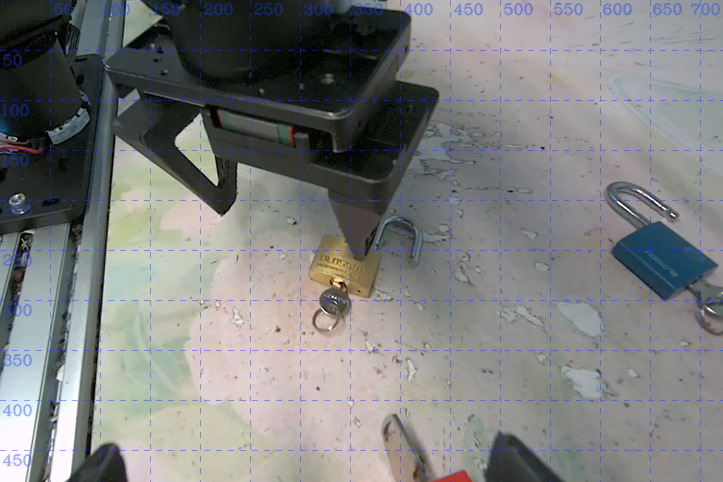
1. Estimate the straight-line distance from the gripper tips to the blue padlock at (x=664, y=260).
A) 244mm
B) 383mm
A)
